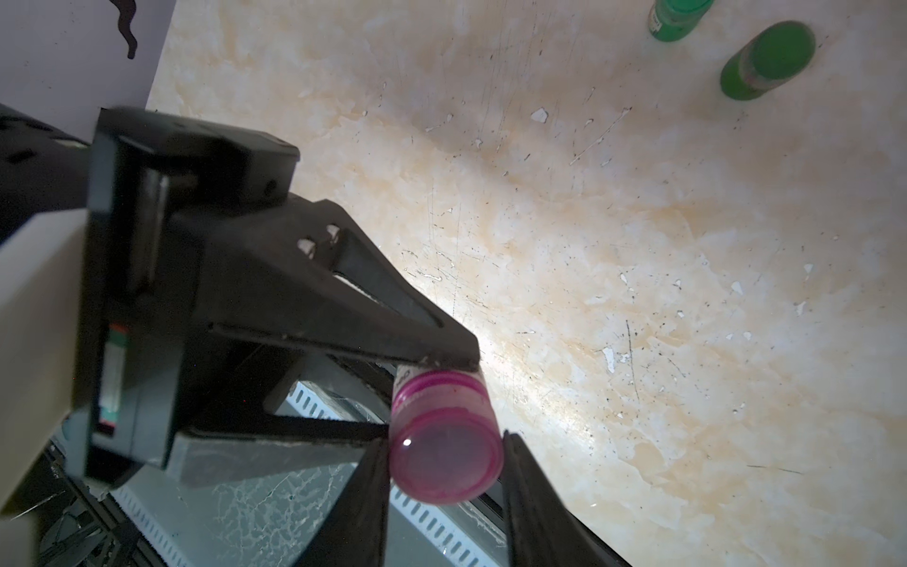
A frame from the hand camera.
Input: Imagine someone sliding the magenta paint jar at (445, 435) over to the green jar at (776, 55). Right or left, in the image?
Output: right
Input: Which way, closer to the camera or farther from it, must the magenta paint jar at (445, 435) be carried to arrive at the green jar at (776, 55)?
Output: farther
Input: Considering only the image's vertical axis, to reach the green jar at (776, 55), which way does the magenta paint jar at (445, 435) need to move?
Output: up
